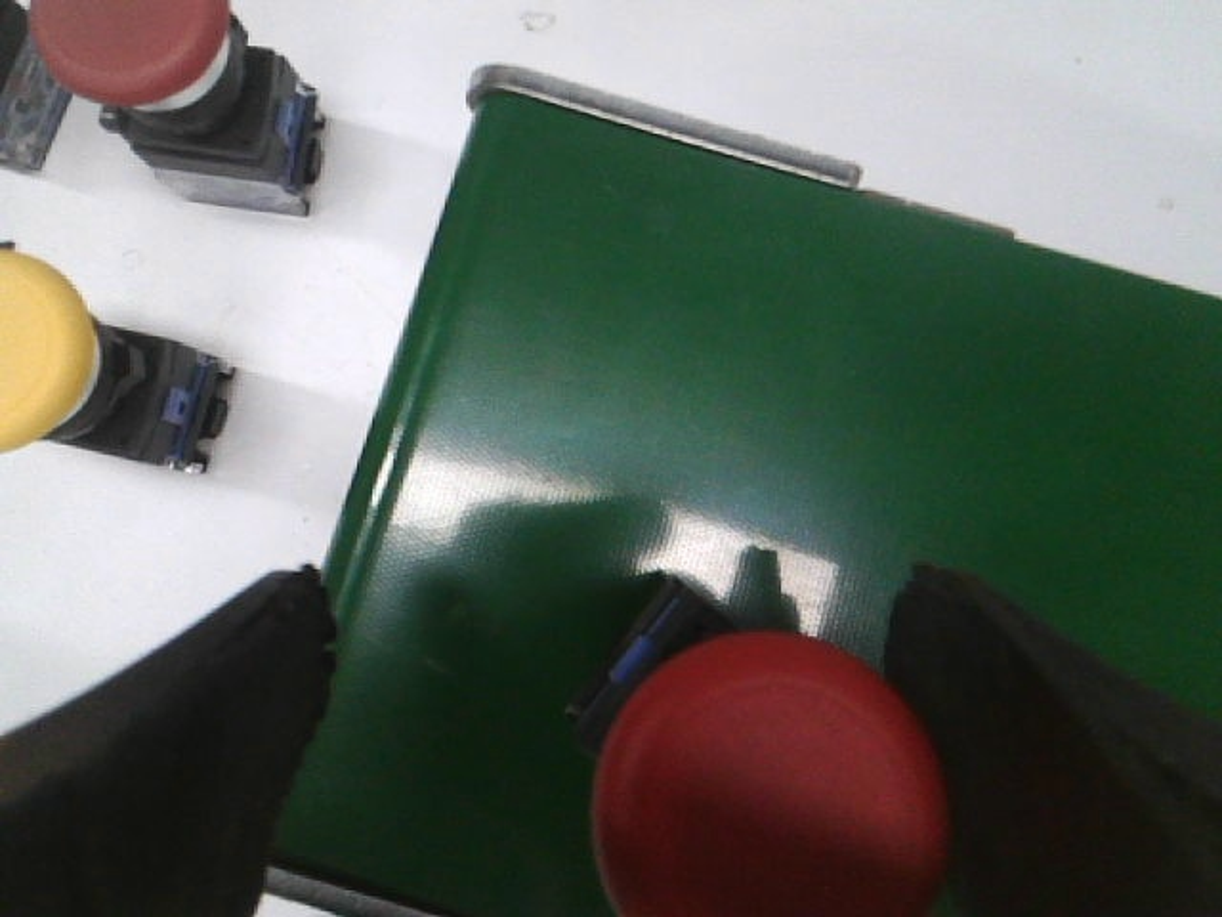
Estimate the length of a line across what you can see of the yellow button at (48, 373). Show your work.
Physical size ≈ 3.0 cm
Opposite edges: (48, 266), (48, 432)
Size in pixels = 432 − 266 = 166 px
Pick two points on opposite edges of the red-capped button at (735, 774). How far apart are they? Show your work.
Physical size ≈ 3.7 cm
Opposite edges: (598, 774), (940, 774)
Size in pixels = 940 − 598 = 342 px
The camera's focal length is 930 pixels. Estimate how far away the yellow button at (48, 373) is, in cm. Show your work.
Depth = focal length × physical size ÷ size in pixels = 930 × 3.0 ÷ 166 = 16.8 cm
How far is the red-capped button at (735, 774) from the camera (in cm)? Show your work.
Depth = focal length × physical size ÷ size in pixels = 930 × 3.7 ÷ 342 = 10.1 cm
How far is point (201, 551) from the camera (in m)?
0.241
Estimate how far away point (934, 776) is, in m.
0.102
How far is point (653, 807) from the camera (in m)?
0.098
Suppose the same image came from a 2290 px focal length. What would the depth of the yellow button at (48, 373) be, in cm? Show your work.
Depth = focal length × physical size ÷ size in pixels = 2290 × 3.0 ÷ 166 = 41.4 cm
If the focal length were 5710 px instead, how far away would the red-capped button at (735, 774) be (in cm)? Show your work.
Depth = focal length × physical size ÷ size in pixels = 5710 × 3.7 ÷ 342 = 61.8 cm
